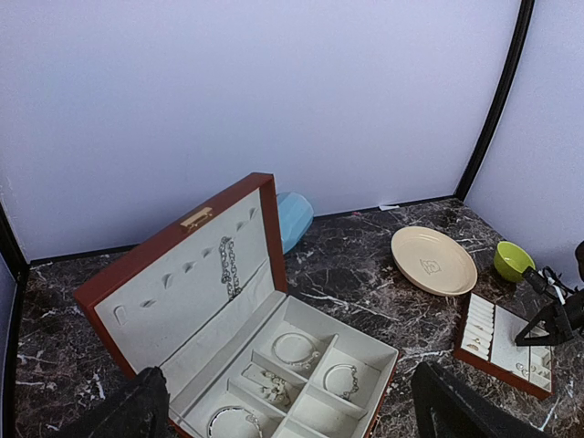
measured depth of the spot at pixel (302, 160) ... 601 mm
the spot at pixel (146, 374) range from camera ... 83 mm
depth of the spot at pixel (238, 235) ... 331 mm
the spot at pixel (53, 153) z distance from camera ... 386 mm
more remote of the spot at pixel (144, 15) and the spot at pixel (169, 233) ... the spot at pixel (144, 15)
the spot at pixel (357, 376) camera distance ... 381 mm
